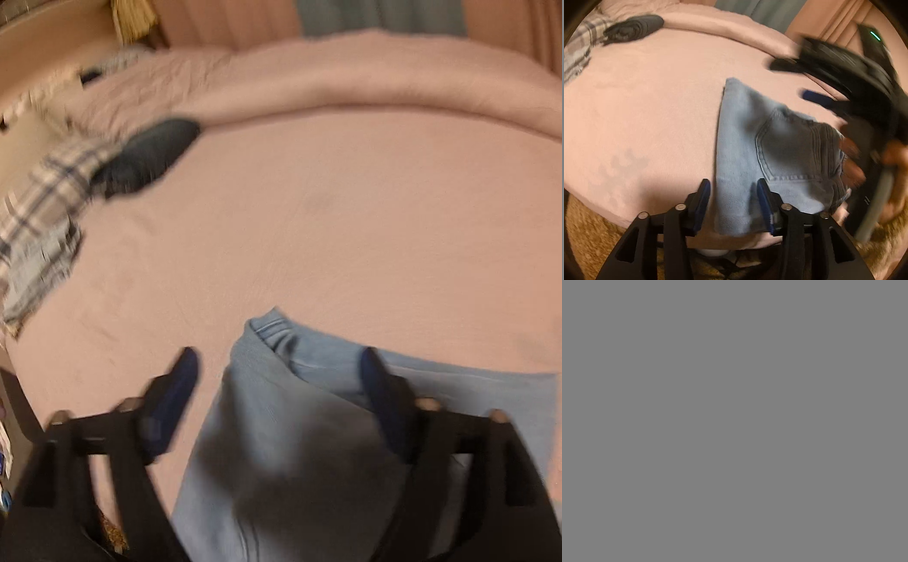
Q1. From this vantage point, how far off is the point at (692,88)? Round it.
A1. ~20 cm

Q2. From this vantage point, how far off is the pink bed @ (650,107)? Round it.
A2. ~15 cm

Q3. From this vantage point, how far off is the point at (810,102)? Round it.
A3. ~38 cm

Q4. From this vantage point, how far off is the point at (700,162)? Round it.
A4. ~15 cm

